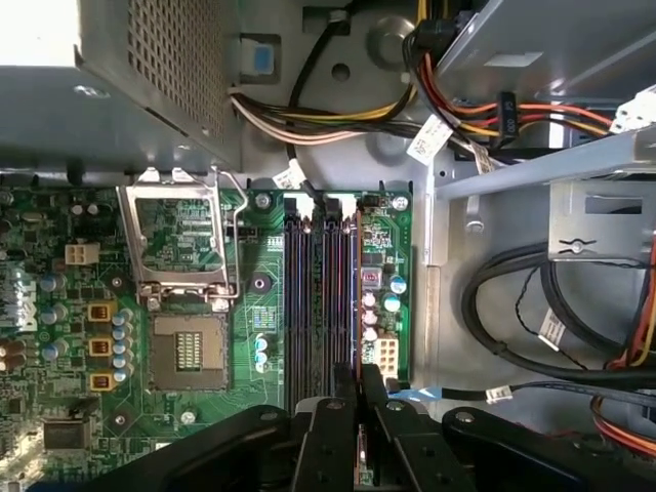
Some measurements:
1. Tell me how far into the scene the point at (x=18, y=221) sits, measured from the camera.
The depth is 21 cm.
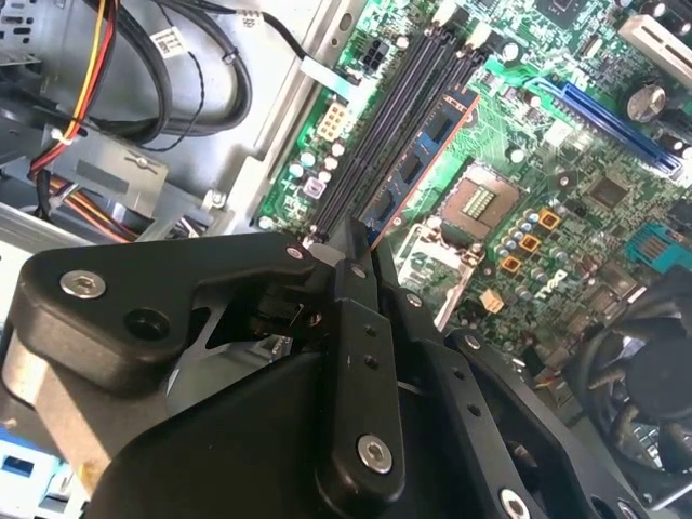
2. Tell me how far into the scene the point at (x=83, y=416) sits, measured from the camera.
The depth is 6 cm.
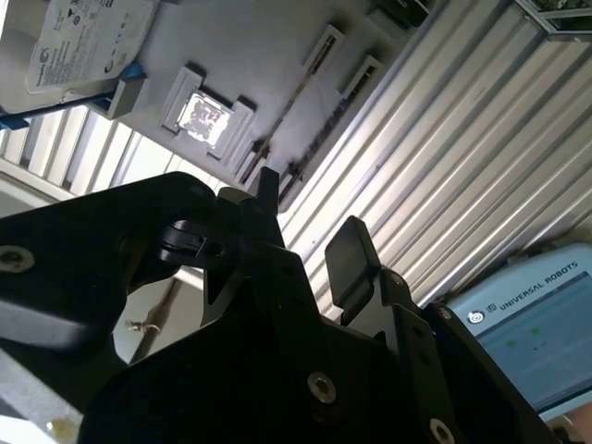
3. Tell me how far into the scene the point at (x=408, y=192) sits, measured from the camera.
The depth is 34 cm.
